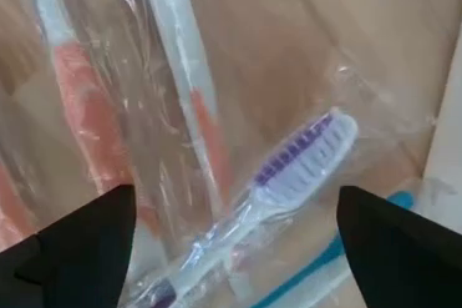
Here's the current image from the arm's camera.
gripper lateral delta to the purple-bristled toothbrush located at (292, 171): Right by 15 mm.
